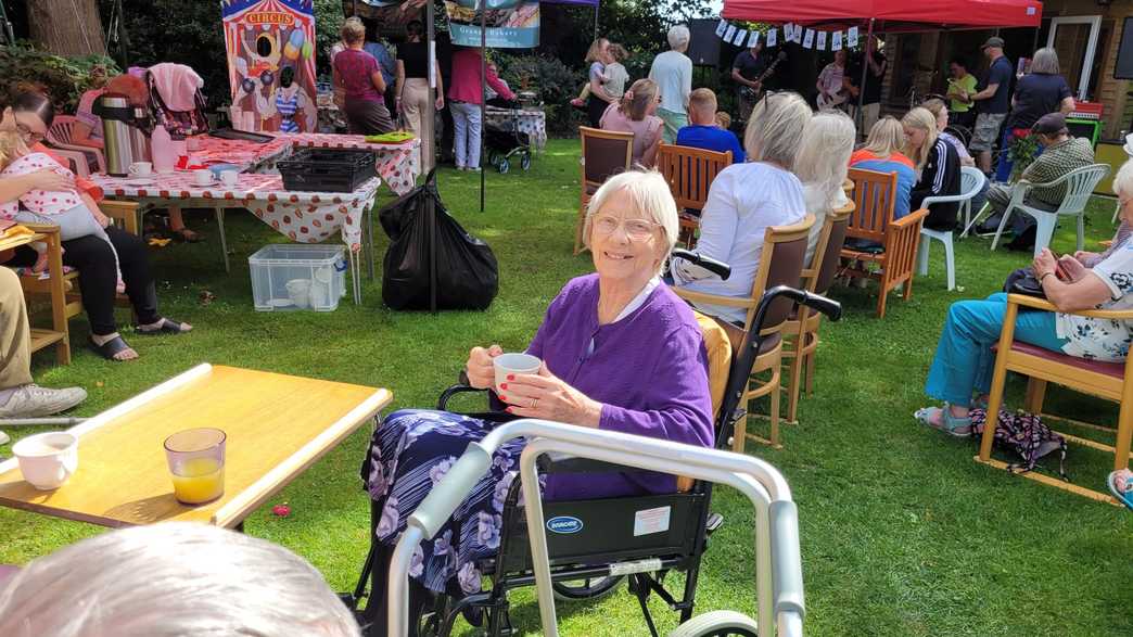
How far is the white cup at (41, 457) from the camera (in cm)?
181.3
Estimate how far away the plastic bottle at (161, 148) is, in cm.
523.8
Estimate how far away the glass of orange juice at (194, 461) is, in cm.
178.4
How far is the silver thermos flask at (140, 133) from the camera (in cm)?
525.4
